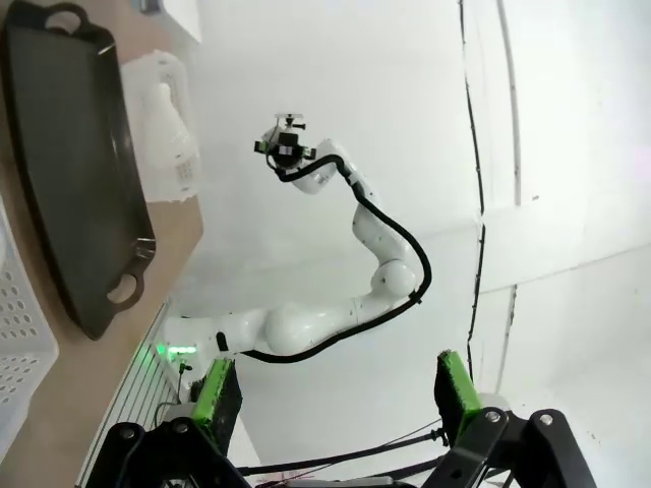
<question>Which one's further back, pixel 131,163 or pixel 481,315?</question>
<answer>Pixel 481,315.</answer>
<question>Is it pixel 576,296 or pixel 602,16 that's closer to the camera?</question>
<answer>Pixel 602,16.</answer>
<question>Tell me the distance from the camera to pixel 392,345.</question>
<answer>2.19 m.</answer>
<question>Depth to pixel 501,145, please.</question>
<answer>1.75 m.</answer>
<question>Along the viewing direction, how far away is pixel 222,273?</question>
<answer>1.98 m.</answer>
<question>Estimate how far pixel 131,163 lies from pixel 576,296 in the physical scene.</question>
<answer>2.80 m.</answer>
